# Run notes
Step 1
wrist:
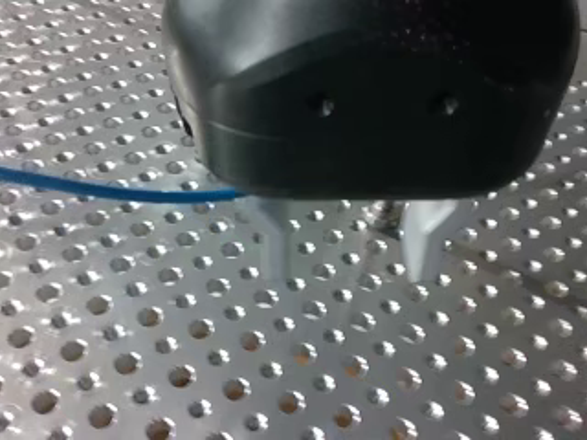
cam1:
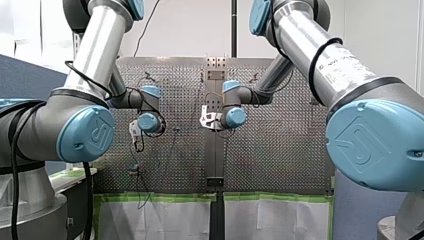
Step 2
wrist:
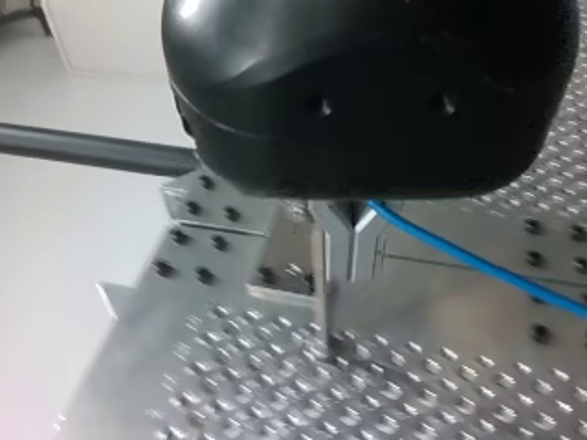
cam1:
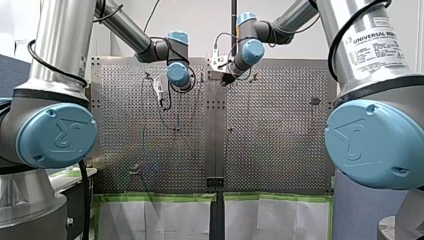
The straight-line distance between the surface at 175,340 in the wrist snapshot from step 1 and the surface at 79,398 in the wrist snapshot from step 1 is 37 mm.
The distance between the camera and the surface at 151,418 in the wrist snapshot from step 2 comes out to 301 mm.
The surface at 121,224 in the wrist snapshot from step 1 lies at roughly 239 mm from the camera.
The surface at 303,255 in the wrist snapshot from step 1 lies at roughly 236 mm from the camera.
